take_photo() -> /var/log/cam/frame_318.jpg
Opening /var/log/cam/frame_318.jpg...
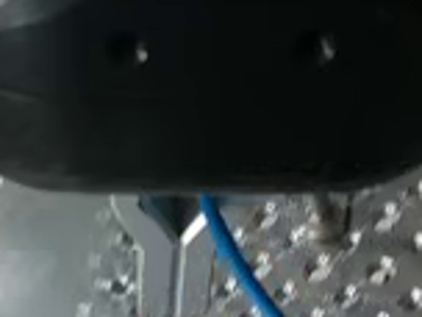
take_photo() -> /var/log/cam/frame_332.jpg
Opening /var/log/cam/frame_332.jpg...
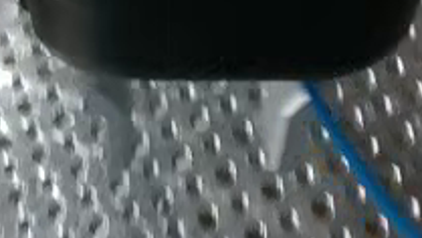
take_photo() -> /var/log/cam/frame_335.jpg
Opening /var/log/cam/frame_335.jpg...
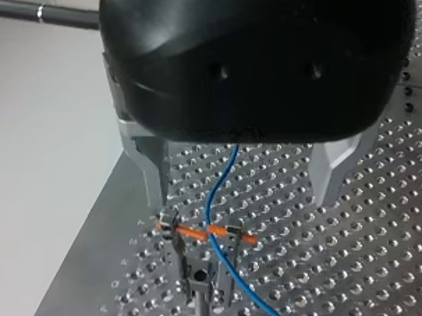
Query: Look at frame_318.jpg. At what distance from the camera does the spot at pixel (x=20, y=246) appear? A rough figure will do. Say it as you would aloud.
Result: Three hundred twenty-eight millimetres.
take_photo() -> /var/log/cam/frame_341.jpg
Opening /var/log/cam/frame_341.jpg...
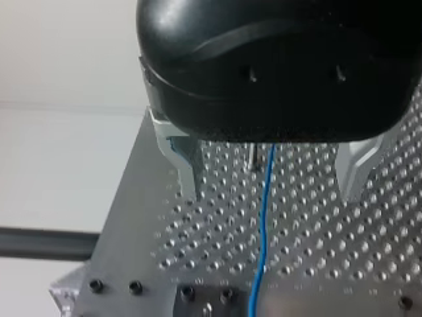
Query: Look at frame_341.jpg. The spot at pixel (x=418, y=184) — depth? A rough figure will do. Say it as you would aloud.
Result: Four hundred seven millimetres.
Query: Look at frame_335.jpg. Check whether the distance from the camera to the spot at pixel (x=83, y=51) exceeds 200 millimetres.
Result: Yes.
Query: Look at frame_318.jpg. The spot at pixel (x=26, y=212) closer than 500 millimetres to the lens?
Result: Yes.
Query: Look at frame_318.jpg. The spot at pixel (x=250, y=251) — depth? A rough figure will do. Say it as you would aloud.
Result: Three hundred two millimetres.
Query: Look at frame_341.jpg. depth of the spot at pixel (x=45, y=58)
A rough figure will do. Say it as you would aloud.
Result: One thousand five hundred twenty-four millimetres.
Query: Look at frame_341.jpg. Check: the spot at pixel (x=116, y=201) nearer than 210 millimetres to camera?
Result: No.
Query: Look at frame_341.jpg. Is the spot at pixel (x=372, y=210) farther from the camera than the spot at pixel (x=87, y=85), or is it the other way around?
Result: The spot at pixel (x=87, y=85).
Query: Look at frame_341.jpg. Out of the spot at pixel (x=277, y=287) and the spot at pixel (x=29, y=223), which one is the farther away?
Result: The spot at pixel (x=29, y=223).
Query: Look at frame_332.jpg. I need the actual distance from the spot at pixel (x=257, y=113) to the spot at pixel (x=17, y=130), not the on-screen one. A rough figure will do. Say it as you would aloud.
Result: One hundred ten millimetres.
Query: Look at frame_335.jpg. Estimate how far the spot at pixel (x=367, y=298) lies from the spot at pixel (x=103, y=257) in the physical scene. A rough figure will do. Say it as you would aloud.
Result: Two hundred thirteen millimetres.
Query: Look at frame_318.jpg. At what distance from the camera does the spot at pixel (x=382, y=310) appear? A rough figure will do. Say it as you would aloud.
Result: Two hundred seventy-nine millimetres.
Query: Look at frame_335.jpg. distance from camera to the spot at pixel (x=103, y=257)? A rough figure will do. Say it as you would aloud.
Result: Three hundred fifty-one millimetres.
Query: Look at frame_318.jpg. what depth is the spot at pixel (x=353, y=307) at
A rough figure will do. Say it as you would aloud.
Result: Two hundred eighty-one millimetres.
